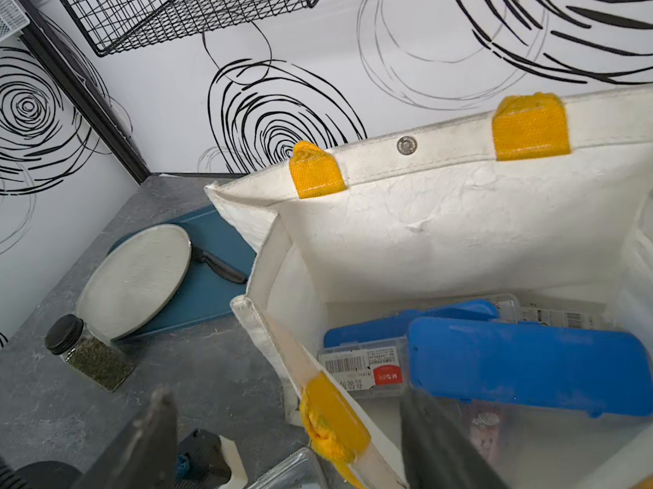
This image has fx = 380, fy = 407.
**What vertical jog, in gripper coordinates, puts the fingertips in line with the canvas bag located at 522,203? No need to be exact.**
Move 3 cm down.

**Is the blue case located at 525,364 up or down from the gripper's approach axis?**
It's down.

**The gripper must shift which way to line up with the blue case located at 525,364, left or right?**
Right!

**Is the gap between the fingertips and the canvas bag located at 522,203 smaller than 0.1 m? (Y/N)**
N

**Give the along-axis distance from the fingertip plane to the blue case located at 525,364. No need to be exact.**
Looks like 12 cm.

